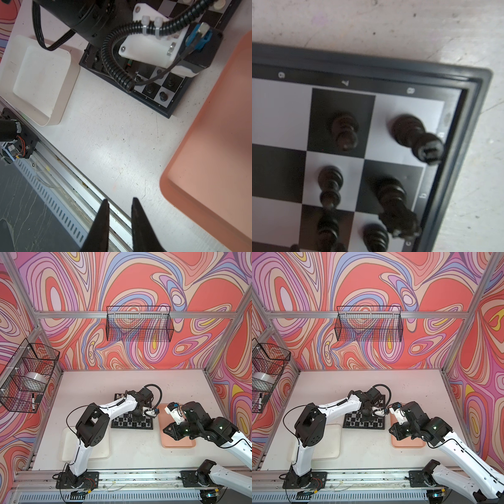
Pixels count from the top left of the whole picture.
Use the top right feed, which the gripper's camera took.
Between point column 480, row 143 and point column 262, row 90, the one that comes first in depth is point column 262, row 90.
Measured from the camera, point column 393, row 104 is 9.4 centimetres away.
The photo places point column 429, row 44 at a depth of 11.2 centimetres.
